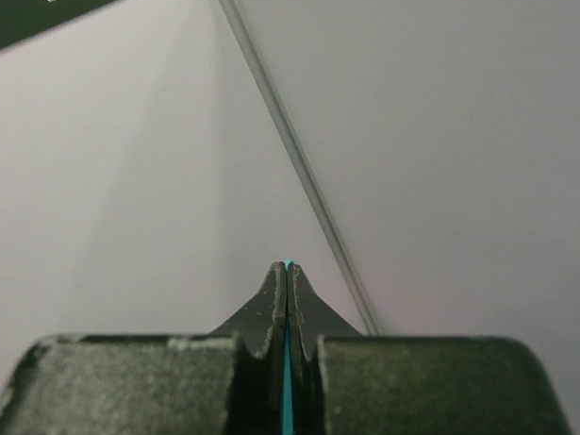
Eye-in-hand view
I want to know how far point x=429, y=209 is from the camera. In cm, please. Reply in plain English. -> From where the picture was taken, point x=429, y=209 is about 50.2 centimetres away.
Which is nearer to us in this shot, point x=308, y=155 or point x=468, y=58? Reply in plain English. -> Of point x=308, y=155 and point x=468, y=58, nearest the camera position is point x=468, y=58.
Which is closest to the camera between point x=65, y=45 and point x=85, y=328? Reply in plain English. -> For point x=65, y=45 versus point x=85, y=328, closer to the camera is point x=65, y=45.
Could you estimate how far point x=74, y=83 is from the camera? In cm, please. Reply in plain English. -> Measured from the camera, point x=74, y=83 is 62.5 centimetres away.
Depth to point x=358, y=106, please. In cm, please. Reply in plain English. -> From the look of it, point x=358, y=106 is 52.3 centimetres from the camera.
